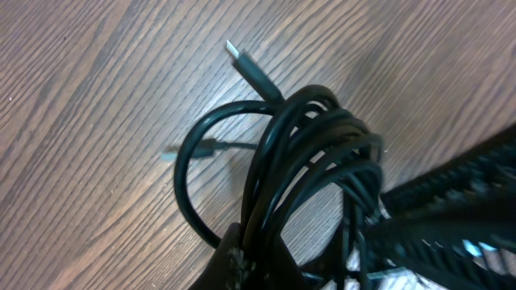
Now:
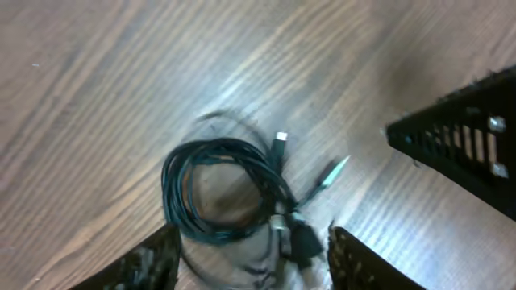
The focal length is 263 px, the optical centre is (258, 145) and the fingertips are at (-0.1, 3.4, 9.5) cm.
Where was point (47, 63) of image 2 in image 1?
[22, 95]
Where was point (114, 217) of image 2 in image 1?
[97, 255]
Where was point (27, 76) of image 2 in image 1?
[3, 111]
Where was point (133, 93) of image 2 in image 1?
[112, 122]
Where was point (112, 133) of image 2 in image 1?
[91, 166]
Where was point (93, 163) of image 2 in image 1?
[73, 200]
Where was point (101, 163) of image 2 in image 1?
[82, 198]
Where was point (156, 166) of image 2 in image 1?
[139, 200]
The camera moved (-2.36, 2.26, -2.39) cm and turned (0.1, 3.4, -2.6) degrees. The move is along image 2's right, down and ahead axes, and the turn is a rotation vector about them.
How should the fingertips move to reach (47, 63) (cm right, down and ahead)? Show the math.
Same point in image 1: (22, 95)
Lens distortion: small
Corrected for the turn = (22, 95) rotated by (-0.1, -3.4, 2.6) degrees = (-5, 81)
Shift in x = -5 - 47 = -52 px
Pixels from centre = -5 - 258 = -263 px
Depth = (focal length · move right - pixels from centre · move ahead) / shift = (263 · (-2.36) - (-263) · (-2.39)) / (-52) = (-620.68 - 628.57) / (-52) = -1249.25 / (-52) = 24.0 cm
Right of the camera ≈ -19.6 cm
Down from the camera ≈ -7.6 cm
From the fingertips = (right, down, depth) - fingertips = (-19.6, -7.6, 24.0) - (-0.1, 3.4, 9.5) = (-19.5, -11.0, 14.5) cm
Would closing now pinch that exact spot? no
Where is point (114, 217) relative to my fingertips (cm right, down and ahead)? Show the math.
Same point in image 1: (97, 255)
Lens distortion: small
Corrected for the turn = (97, 255) rotated by (-0.1, -3.4, 2.6) degrees = (69, 252)
Shift in x = 69 - 114 = -45 px
Pixels from centre = 69 - 258 = -189 px
Depth = (focal length · move right - pixels from centre · move ahead) / shift = (263 · (-2.36) - (-189) · (-2.39)) / (-45) = (-620.68 - 451.71) / (-45) = -1072.39 / (-45) = 23.8 cm
Right of the camera ≈ -13.2 cm
Down from the camera ≈ 6.6 cm
From the fingertips = (right, down, depth) - fingertips = (-13.2, 6.6, 23.8) - (-0.1, 3.4, 9.5) = (-13.1, 3.2, 14.3) cm
Would closing now pinch that exact spot? no
